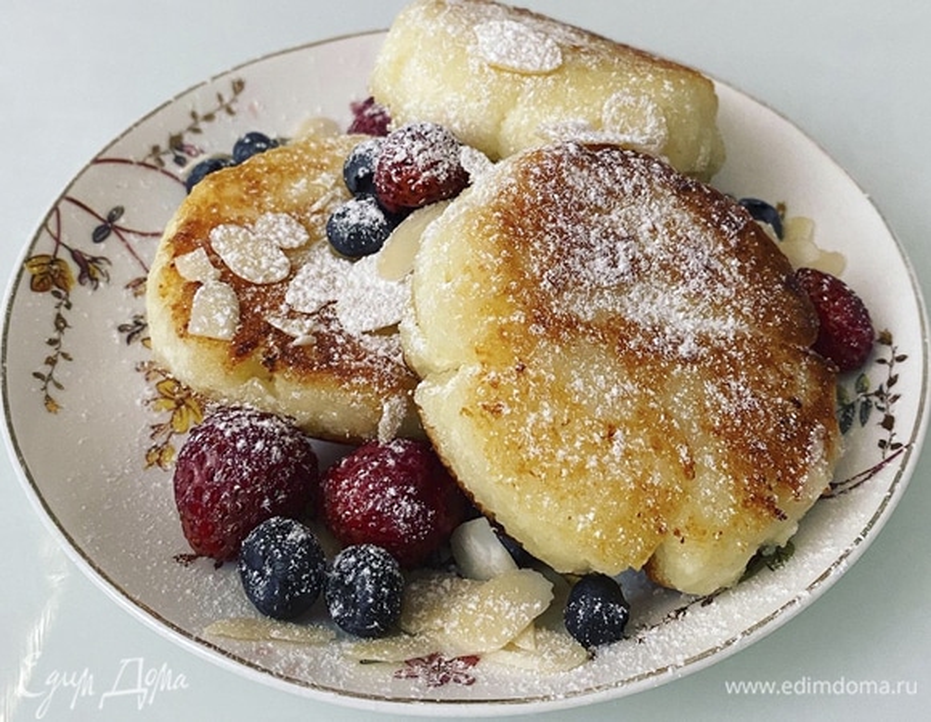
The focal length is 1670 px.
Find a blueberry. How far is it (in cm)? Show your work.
Pixel: (281, 568)
Edge pixels: (276, 517), (288, 618)
Apparent size = sqrt((288 - 276)^2 + (618 - 517)^2) = 102 px
Physical size ≈ 1.5 cm
Distance = focal length * physical size / apparent size = 1670 * 1.5 / 102 = 24.6 cm
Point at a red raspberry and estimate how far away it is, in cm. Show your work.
Pixel: (241, 478)
Edge pixels: (183, 528), (297, 430)
Apparent size = sqrt((297 - 183)^2 + (528 - 430)^2) = 150 px
Physical size ≈ 2.3 cm
Distance = focal length * physical size / apparent size = 1670 * 2.3 / 150 = 25.6 cm
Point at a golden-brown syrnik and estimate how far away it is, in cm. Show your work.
Pixel: (620, 368)
Edge pixels: (469, 191), (771, 541)
Apparent size = sqrt((771 - 469)^2 + (541 - 191)^2) = 462 px
Physical size ≈ 7.2 cm
Distance = focal length * physical size / apparent size = 1670 * 7.2 / 462 = 26.0 cm
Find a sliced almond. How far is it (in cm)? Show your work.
Pixel: (270, 631)
Edge pixels: (204, 629), (334, 636)
Apparent size = sqrt((334 - 204)^2 + (636 - 629)^2) = 130 px
Physical size ≈ 1.9 cm
Distance = focal length * physical size / apparent size = 1670 * 1.9 / 130 = 24.4 cm
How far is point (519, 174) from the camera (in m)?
0.272
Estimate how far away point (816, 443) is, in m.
0.264
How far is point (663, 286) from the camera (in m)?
0.271
